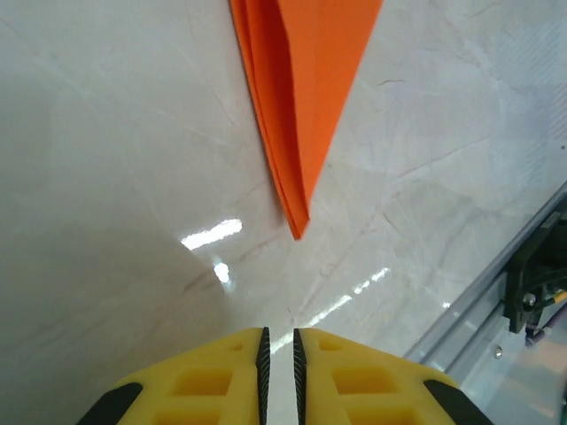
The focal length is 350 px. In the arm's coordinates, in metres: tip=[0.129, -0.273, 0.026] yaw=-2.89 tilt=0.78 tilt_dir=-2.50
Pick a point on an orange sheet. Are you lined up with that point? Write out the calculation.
Orange sheet: pixel (302, 46)
Going straight down, the gripper lands at: (248, 325)
Offset right in the picture ≈ 0.018 m
Offset up in the picture ≈ 0.080 m
Picture right, in the arm's axes = (cos(yaw), sin(yaw)) = (cos(-2.89), sin(-2.89)) = (-0.969, -0.249)
Picture up, in the arm's axes = (-sin(yaw), cos(yaw)) = (0.249, -0.969)
Move = offset right × picture right + offset up × picture up = 0.018 × (-0.969, -0.249) + 0.080 × (0.249, -0.969) = (0.002, -0.082) m
Goal = tip + move = (0.129, -0.273) + (0.002, -0.082) = (0.131, -0.355) m
Distance to move = √(0.002² + (-0.082)²) = 0.082 m
Lined up (within 0.02 m)? 0.082 ≥ 0.02, so no
